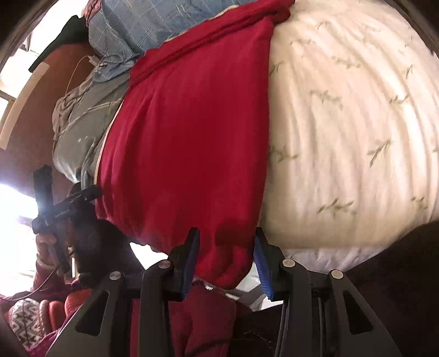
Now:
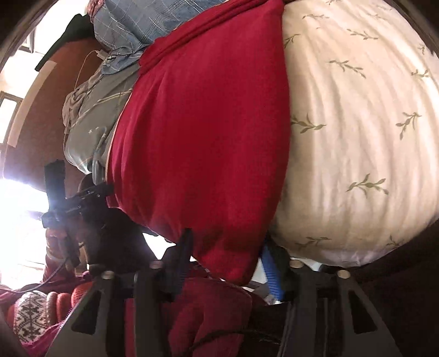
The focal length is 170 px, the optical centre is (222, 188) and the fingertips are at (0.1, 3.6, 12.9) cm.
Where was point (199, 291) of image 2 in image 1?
[189, 299]
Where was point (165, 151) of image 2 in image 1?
[156, 170]
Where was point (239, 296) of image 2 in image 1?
[225, 304]
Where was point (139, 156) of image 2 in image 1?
[130, 172]
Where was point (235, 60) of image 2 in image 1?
[223, 83]
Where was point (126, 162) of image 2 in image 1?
[116, 174]
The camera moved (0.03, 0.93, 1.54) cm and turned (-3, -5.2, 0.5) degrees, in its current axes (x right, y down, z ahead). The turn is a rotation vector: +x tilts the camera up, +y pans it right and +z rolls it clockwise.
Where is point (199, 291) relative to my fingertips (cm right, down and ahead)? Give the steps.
In image 1: (189, 299)
Lens distortion: too large to triangulate
Depth by eye ≈ 15.2 cm
Right of the camera ≈ -2.4 cm
Down from the camera ≈ 10.8 cm
From the fingertips = (right, down, depth) - fingertips = (-2.4, 10.8, 15.2) - (0.1, 3.6, 12.9) = (-2.5, 7.2, 2.3) cm
Would the fingertips close on that exact spot? no
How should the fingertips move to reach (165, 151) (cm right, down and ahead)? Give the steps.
In image 1: (156, 170)
Lens distortion: too large to triangulate
Depth by eye ≈ 15.9 cm
Right of the camera ≈ -5.7 cm
Down from the camera ≈ -3.6 cm
From the fingertips = (right, down, depth) - fingertips = (-5.7, -3.6, 15.9) - (0.1, 3.6, 12.9) = (-5.8, -7.2, 3.0) cm
Would the fingertips close on that exact spot? no
